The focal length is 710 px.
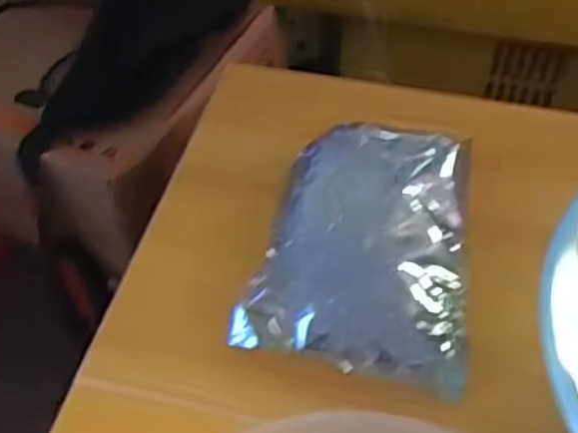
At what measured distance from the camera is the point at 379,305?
429 millimetres

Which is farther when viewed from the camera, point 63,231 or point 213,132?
point 63,231

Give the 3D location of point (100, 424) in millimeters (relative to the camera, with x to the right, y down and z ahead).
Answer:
(-113, 125, 424)

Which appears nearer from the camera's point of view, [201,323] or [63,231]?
[201,323]

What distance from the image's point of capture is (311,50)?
135.9cm

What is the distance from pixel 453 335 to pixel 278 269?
0.112m

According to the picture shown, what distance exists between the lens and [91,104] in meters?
0.632

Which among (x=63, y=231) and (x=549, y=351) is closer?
(x=549, y=351)

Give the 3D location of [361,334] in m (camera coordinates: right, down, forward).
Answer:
(0.043, 0.069, 0.418)

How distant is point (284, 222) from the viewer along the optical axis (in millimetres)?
449

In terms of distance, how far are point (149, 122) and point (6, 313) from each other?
0.438 meters

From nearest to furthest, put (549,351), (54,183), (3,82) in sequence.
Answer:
(549,351) → (54,183) → (3,82)

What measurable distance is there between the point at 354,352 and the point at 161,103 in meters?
0.340

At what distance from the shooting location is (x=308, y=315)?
0.415 m

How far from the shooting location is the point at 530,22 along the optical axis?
1139 mm

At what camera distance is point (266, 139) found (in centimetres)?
53.9

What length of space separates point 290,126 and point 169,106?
0.518 feet

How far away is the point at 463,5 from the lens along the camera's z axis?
1.158 meters

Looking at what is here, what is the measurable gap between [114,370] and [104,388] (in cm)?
1.4

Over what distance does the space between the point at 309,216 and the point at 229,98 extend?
12.9cm

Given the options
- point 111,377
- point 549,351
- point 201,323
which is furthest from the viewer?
point 201,323

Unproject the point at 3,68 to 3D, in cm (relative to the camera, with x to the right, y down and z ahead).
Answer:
(-31.0, -16.1, 76.6)

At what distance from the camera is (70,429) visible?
0.407 metres
